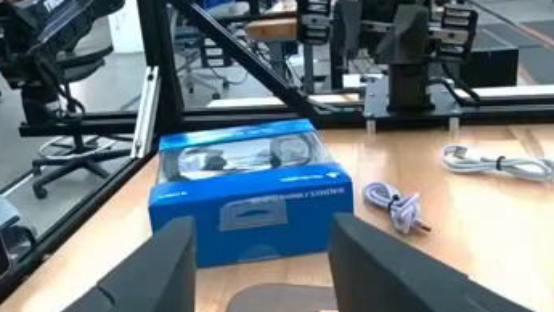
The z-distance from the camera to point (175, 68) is 31.9 in.
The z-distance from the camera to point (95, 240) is 19.9 in.
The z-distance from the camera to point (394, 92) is 29.7 in.
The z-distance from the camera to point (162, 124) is 31.6 in.
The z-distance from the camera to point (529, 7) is 228.9 in.
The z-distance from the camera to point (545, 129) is 27.3 in.
